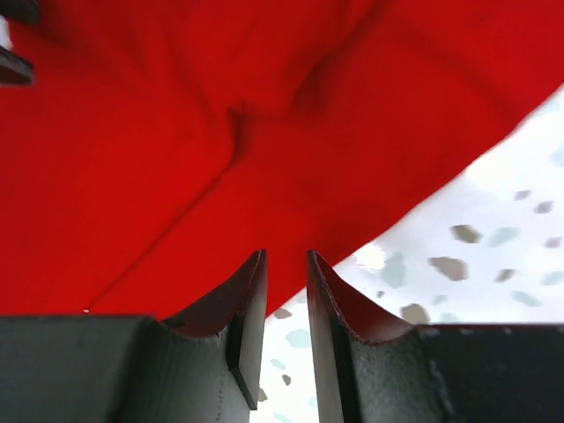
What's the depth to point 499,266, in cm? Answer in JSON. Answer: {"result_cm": 17.5}
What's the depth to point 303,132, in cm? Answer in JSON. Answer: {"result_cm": 16.7}
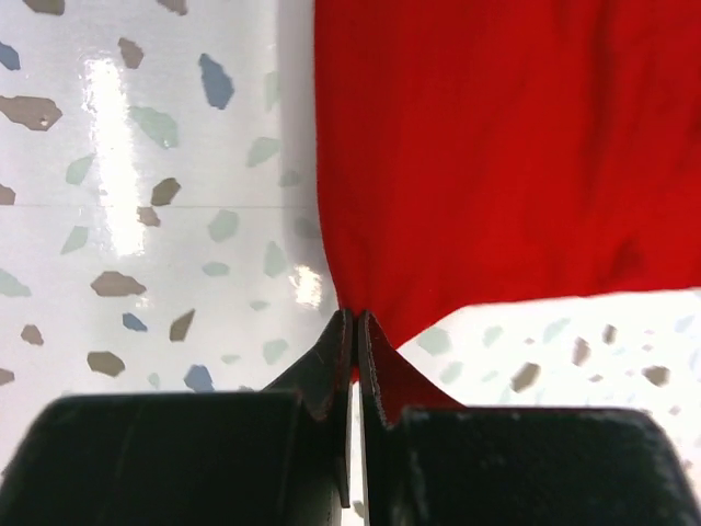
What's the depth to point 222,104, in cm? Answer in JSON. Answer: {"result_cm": 16.8}
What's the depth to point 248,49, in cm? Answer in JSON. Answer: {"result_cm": 16.4}
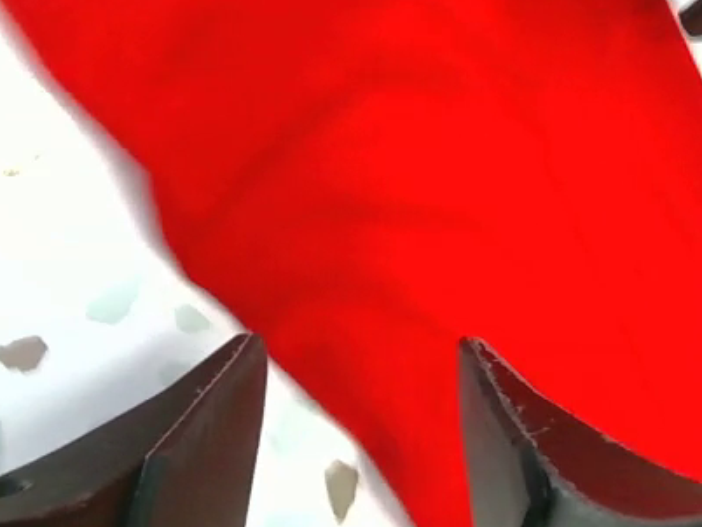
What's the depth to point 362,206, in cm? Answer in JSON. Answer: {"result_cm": 21.2}
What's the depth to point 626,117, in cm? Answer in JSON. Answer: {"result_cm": 26.2}
